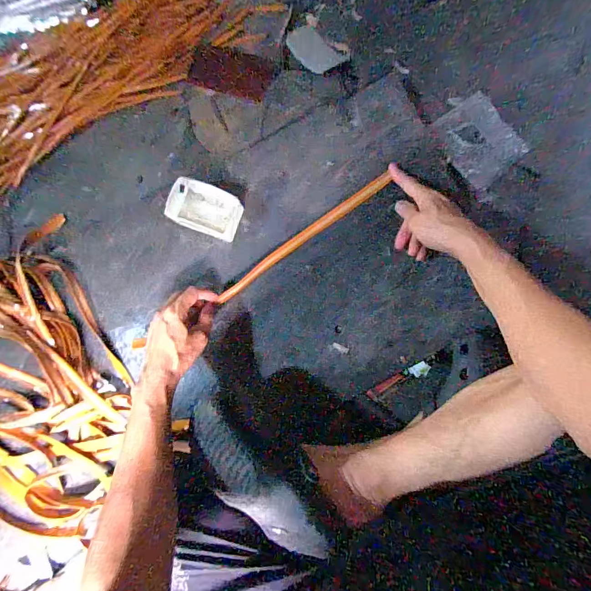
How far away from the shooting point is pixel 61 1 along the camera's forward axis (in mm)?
610

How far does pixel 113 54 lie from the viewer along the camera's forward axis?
2.012ft

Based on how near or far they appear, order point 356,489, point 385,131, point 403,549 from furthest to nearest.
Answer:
point 385,131 > point 356,489 > point 403,549

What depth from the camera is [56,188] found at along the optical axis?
0.616m

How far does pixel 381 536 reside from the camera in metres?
0.412

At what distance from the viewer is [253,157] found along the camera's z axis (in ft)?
1.870

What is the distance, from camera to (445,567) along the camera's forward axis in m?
0.366

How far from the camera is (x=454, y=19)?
22.73 inches

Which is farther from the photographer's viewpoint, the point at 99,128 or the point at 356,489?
the point at 99,128

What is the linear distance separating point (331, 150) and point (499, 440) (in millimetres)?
456

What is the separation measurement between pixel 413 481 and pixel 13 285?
0.652m

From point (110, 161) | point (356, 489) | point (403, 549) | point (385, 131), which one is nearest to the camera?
point (403, 549)

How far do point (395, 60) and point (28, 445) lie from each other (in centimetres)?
85.7

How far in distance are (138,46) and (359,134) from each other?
16.44 inches

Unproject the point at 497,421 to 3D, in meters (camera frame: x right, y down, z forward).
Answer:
(0.232, 0.145, 0.407)

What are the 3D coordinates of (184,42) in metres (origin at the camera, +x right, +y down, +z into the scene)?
(-0.197, -0.448, 0.627)

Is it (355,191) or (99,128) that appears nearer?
(355,191)

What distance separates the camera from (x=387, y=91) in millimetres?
558

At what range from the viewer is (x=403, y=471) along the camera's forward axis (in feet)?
1.452

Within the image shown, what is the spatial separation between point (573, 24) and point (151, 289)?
0.786 metres

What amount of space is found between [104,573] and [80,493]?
30.4cm

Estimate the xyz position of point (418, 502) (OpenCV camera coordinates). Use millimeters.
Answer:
(145, 245, 421)

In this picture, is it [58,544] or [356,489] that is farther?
[58,544]
